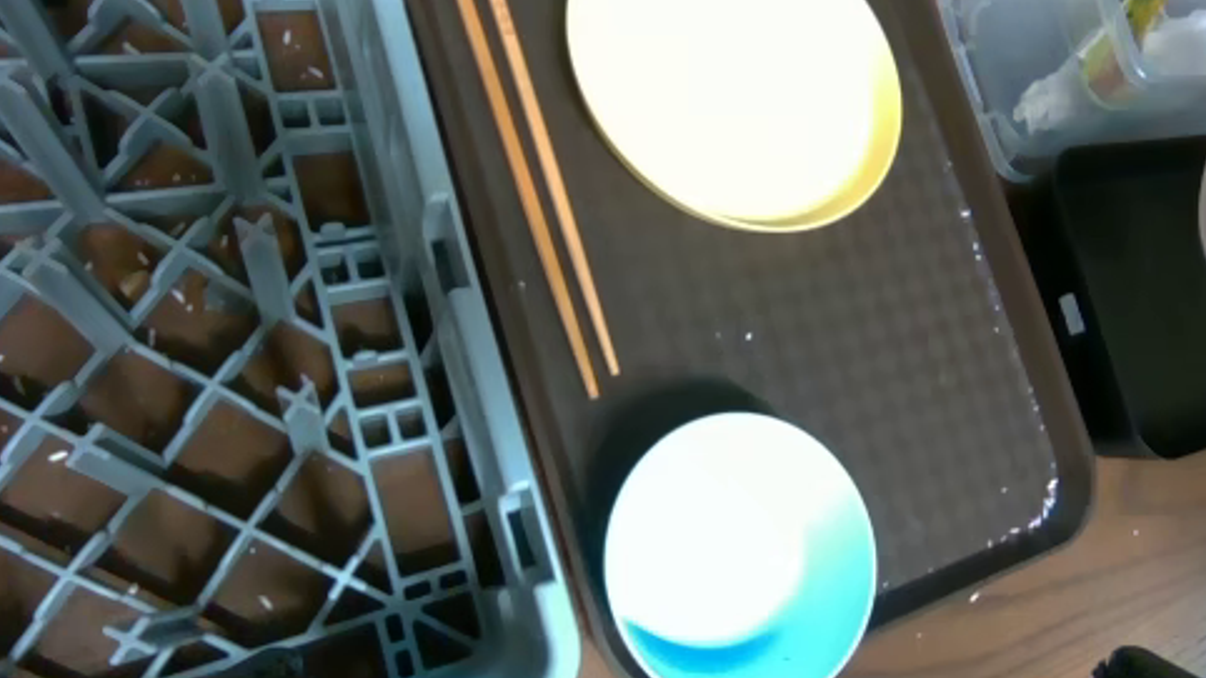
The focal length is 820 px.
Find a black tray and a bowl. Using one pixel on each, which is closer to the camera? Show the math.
Black tray: pixel (1197, 364), depth ≈ 52.0 cm
Bowl: pixel (741, 546), depth ≈ 36.9 cm
Compare the depths: 36.9 < 52.0
Closer: bowl
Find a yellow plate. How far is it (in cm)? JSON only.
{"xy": [734, 68], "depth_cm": 42.4}
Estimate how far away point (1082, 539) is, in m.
0.458
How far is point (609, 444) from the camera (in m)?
0.360
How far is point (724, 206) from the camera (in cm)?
40.5
